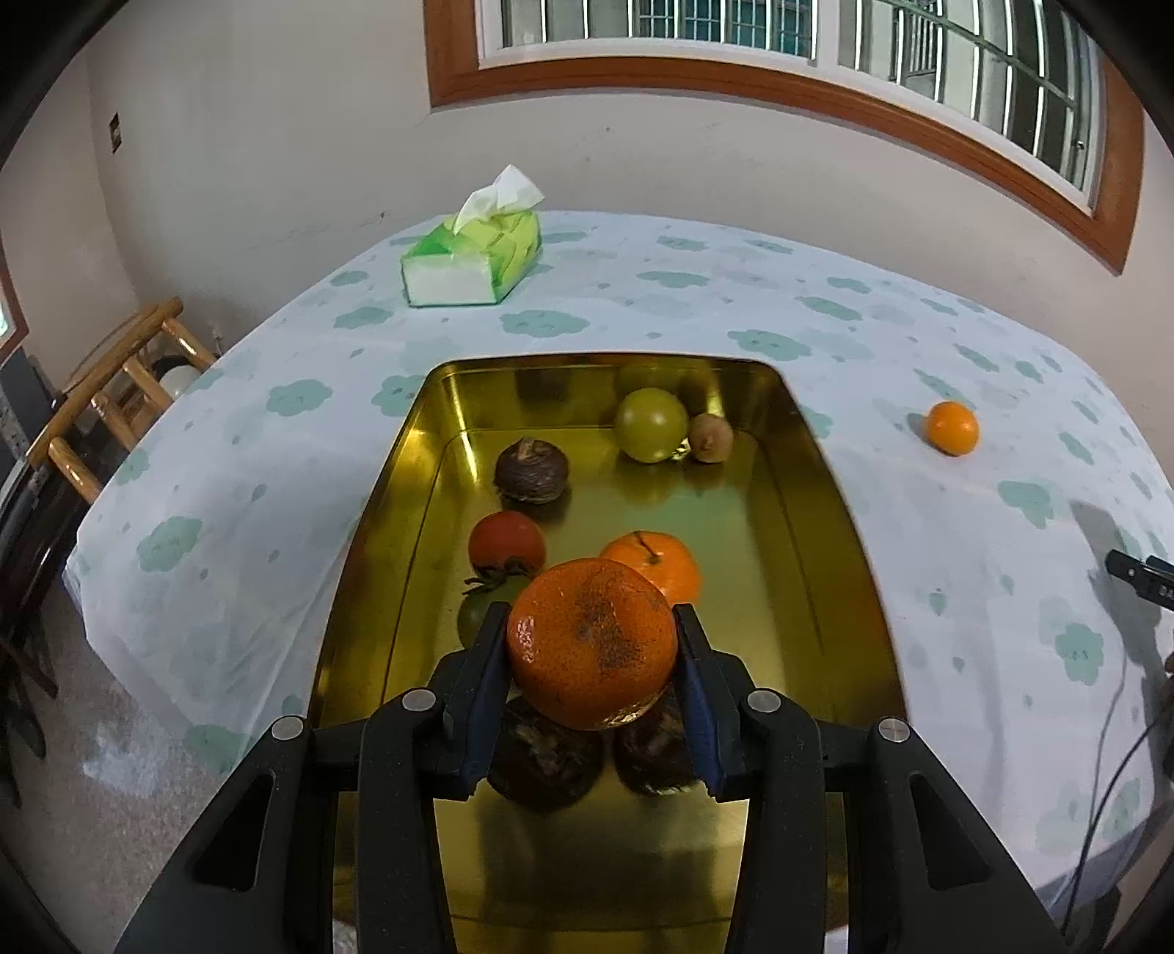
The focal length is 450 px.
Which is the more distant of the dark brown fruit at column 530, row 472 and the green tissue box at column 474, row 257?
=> Looks like the green tissue box.
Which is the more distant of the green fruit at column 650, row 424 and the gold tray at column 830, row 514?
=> Looks like the green fruit.
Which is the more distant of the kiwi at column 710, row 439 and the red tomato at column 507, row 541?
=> Looks like the kiwi.
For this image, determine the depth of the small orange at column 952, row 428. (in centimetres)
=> Roughly 22.3 centimetres from the viewpoint.
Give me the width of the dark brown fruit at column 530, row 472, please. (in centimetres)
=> Around 3.5 centimetres, I'd say.
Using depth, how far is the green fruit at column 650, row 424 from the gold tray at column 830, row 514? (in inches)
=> The distance is about 3.7 inches.
